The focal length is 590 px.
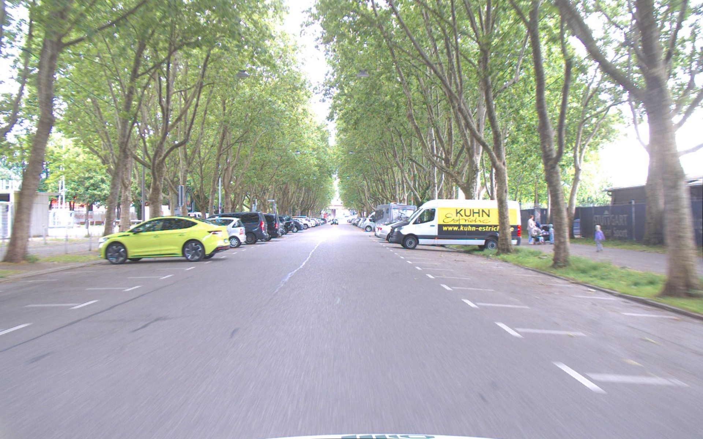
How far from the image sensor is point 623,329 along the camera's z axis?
9010 mm

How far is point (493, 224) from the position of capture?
102 ft

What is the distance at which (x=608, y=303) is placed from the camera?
12.2 metres

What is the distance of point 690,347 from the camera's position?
307 inches

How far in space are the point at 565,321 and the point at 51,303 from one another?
927cm

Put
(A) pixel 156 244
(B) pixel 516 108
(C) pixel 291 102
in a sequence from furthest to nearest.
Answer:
(C) pixel 291 102
(B) pixel 516 108
(A) pixel 156 244

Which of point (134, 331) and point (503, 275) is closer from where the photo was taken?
point (134, 331)

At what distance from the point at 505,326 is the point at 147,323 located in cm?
525

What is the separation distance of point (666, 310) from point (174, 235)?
15.8 metres

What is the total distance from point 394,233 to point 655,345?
23.7m

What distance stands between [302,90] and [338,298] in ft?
147

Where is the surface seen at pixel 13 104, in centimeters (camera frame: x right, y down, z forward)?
(-1681, -522, 2890)

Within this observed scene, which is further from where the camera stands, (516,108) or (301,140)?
(301,140)

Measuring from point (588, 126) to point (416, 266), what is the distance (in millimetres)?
28543

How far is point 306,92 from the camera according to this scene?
177ft

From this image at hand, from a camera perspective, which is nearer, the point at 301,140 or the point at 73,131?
the point at 73,131

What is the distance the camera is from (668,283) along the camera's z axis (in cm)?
1314

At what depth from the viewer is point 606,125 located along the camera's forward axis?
39629 millimetres

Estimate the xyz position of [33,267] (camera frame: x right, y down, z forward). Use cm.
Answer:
(-1043, 158, 1904)

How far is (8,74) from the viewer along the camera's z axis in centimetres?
3003

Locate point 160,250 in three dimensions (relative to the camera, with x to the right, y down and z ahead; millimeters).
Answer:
(-6997, 1187, 21058)

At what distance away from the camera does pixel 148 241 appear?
2106 centimetres

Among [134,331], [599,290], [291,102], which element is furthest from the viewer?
[291,102]
